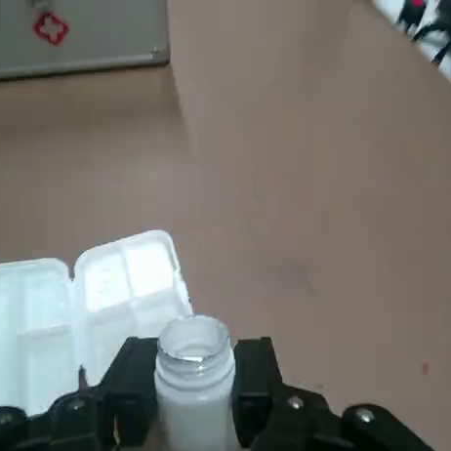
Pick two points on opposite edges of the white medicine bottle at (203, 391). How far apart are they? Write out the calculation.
Actual size ~ 2.3 cm
Edge pixels: (157, 393), (232, 390)
Apparent size = sqrt((232 - 157)**2 + (393 - 390)**2) = 75 px
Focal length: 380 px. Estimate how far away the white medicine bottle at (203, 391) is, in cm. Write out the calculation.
Depth = focal length * actual size / apparent size = 380 * 2.3 / 75 = 11.7 cm
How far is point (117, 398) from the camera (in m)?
0.110
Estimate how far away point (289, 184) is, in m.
0.357
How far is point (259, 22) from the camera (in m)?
0.527
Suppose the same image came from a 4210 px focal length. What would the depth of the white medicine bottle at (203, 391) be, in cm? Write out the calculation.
Depth = focal length * actual size / apparent size = 4210 * 2.3 / 75 = 129.1 cm
